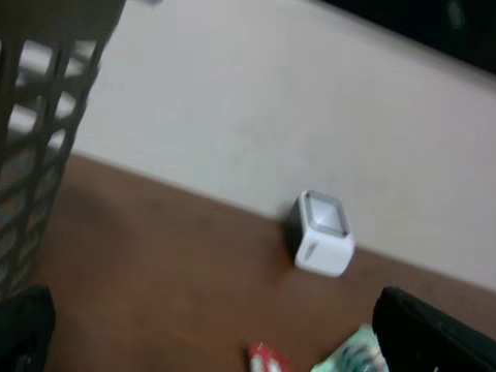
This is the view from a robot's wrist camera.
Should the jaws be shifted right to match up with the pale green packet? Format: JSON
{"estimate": true}
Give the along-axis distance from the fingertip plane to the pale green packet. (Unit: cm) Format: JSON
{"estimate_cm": 15.4}
